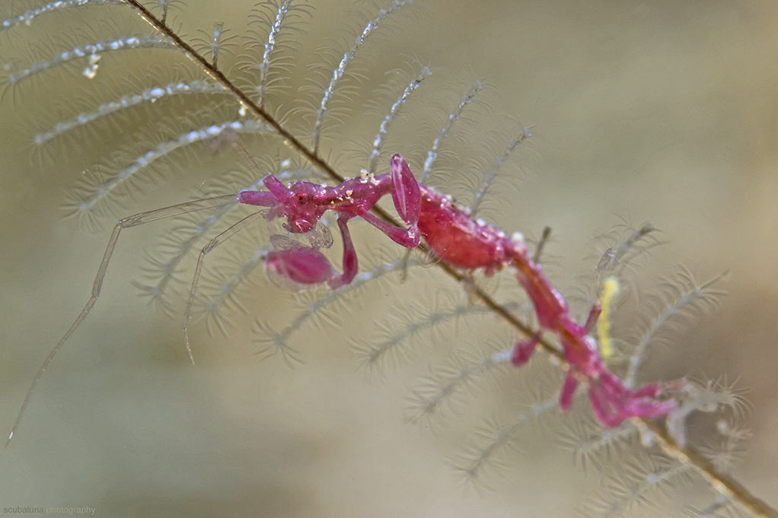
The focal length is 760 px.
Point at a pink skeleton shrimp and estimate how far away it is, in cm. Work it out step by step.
Pixel: (440, 239)
Edge pixels: (122, 220), (674, 402)
Size in pixels = sqrt((674 - 122)^2 + (402 - 220)^2) = 581 px
True size ≈ 1.9 cm
Distance = focal length * true size / size in pixels = 760 * 1.9 / 581 = 2.5 cm
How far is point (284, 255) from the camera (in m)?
0.023
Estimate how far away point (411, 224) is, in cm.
2.3
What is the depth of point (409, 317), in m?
0.027
